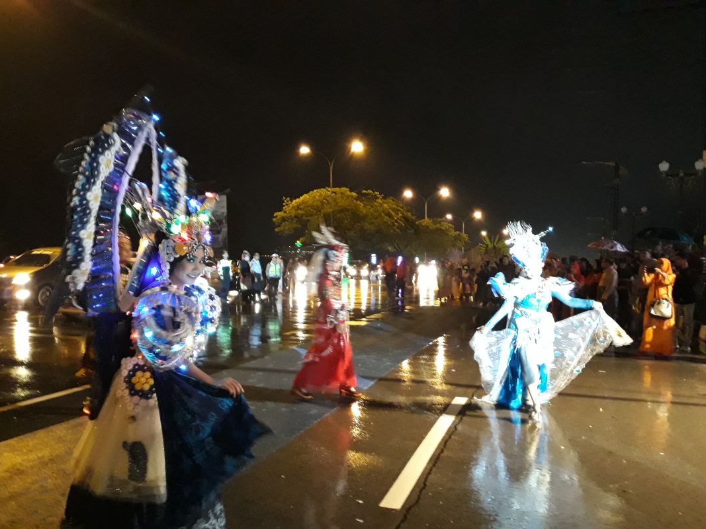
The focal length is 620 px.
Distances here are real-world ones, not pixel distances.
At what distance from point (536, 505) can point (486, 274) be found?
61.5ft

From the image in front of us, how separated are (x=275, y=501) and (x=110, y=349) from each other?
5.41 ft

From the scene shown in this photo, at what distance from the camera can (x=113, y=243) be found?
3.57 metres

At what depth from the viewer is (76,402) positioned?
701 cm

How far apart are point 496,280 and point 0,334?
10.0m

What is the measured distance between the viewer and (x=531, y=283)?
6967mm

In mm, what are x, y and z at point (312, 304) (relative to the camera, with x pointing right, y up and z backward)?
(-1369, -1357, -20986)

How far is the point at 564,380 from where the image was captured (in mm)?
7411

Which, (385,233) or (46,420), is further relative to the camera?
(385,233)

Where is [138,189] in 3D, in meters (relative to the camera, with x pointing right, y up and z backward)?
(-1.31, 0.46, -3.76)

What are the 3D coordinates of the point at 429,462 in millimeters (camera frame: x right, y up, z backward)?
(645, -1681, -5277)

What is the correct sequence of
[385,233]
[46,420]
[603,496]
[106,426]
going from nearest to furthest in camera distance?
1. [106,426]
2. [603,496]
3. [46,420]
4. [385,233]

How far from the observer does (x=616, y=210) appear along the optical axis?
27434 mm

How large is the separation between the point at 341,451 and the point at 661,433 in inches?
133

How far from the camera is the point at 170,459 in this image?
11.7ft

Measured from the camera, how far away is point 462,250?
68857 millimetres

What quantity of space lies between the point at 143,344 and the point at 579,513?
10.3ft

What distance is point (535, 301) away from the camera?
6.95m

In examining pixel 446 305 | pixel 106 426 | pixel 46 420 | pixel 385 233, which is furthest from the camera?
pixel 385 233

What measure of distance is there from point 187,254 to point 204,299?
12.9 inches

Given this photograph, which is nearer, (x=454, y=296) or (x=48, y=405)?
(x=48, y=405)

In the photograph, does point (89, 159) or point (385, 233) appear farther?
point (385, 233)

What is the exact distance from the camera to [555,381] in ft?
24.2
